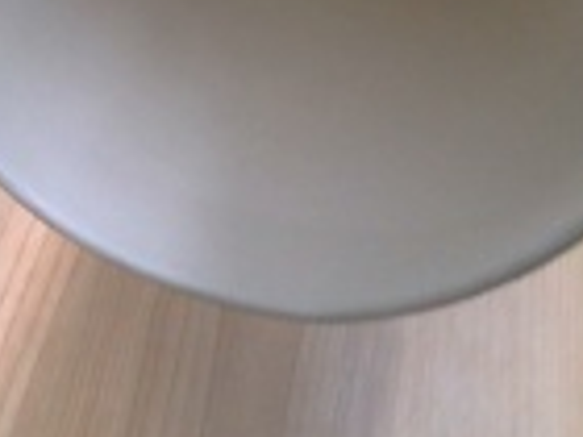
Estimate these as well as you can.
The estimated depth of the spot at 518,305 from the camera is 10.5 in.
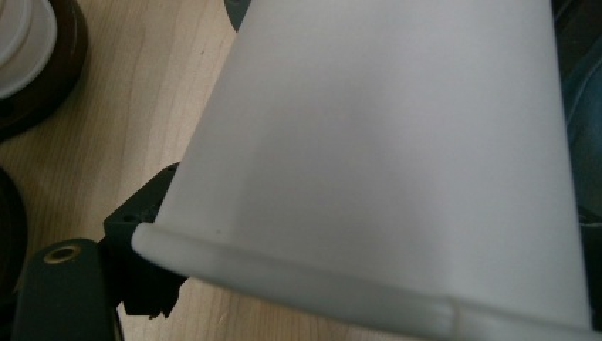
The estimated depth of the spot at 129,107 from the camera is 6.3 in.
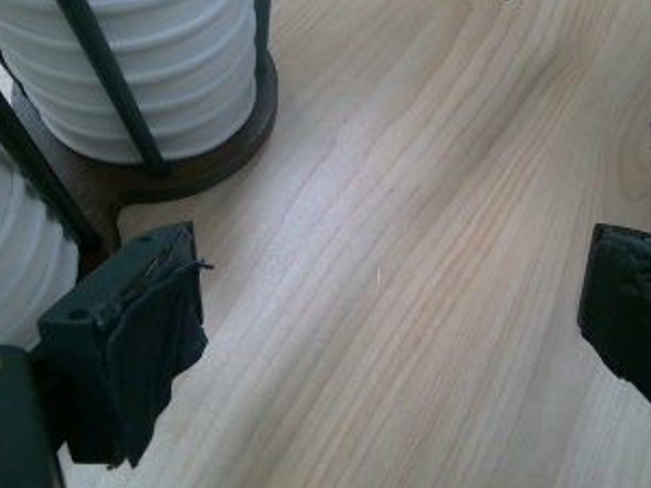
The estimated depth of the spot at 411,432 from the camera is 6.4 in.
